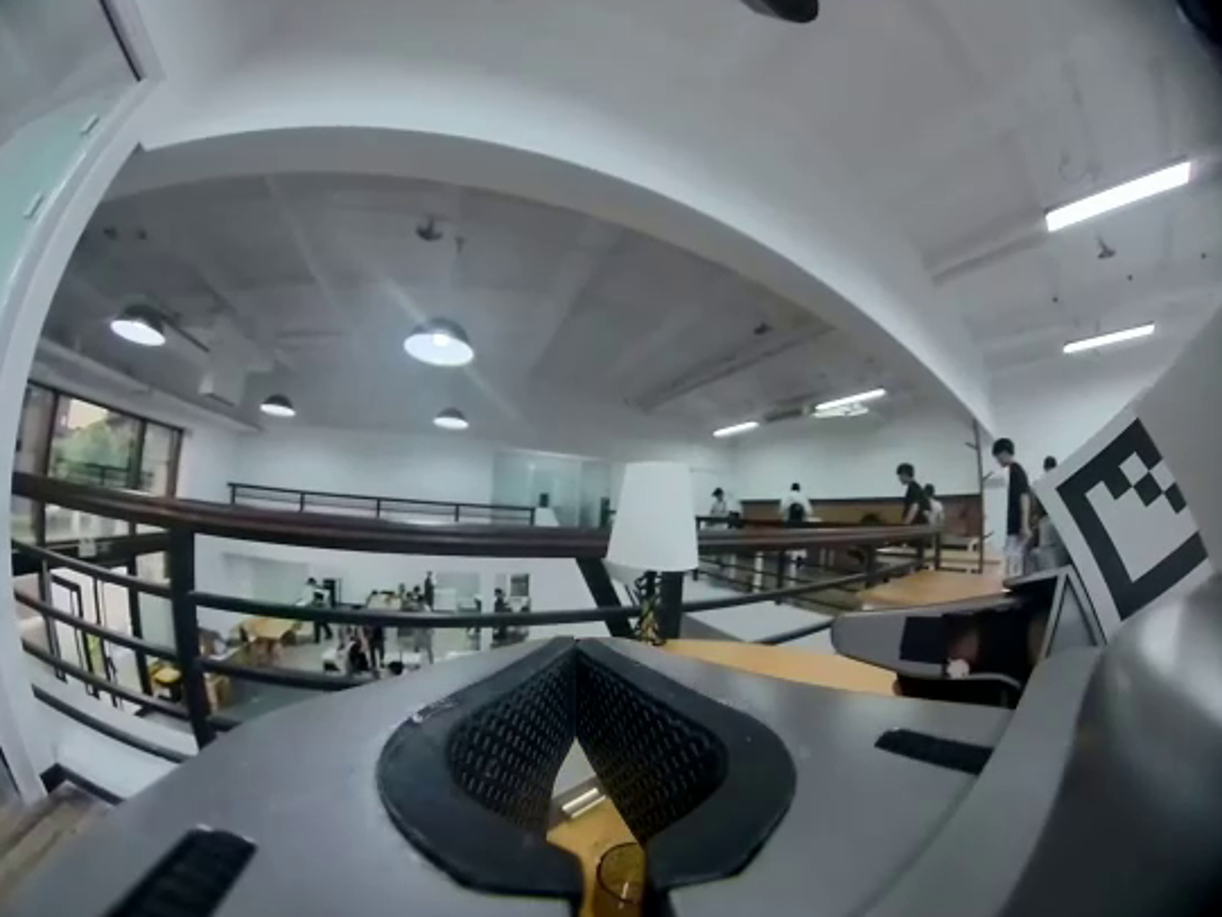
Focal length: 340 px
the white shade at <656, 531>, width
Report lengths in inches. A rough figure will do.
5 in
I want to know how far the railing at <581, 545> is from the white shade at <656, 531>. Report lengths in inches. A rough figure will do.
14 in
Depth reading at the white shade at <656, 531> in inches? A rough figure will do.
21 in
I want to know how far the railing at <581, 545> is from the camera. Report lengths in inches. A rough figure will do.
34 in
